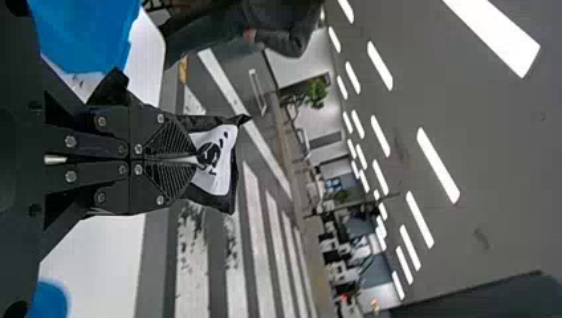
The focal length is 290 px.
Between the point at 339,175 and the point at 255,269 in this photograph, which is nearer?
the point at 255,269

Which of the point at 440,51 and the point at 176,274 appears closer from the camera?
the point at 176,274

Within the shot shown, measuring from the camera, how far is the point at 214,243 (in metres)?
2.407

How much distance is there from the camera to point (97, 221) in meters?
0.425

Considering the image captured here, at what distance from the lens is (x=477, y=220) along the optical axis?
3.447 m

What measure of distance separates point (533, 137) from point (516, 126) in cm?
18.9

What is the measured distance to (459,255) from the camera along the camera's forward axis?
13.665 feet

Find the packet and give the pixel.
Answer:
(224, 163)

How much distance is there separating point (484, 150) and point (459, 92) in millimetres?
685

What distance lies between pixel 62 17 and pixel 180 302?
1.692 m

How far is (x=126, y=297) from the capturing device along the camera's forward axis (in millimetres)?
432

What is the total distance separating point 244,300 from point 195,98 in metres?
2.049

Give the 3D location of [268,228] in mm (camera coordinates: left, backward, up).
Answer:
(242, -4209, -1034)

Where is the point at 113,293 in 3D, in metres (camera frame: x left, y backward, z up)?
(0.248, -0.412, -0.196)

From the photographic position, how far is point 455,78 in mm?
3122

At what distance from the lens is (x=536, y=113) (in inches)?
85.58

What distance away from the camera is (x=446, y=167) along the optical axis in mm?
3897

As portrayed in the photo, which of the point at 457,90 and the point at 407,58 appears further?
the point at 407,58
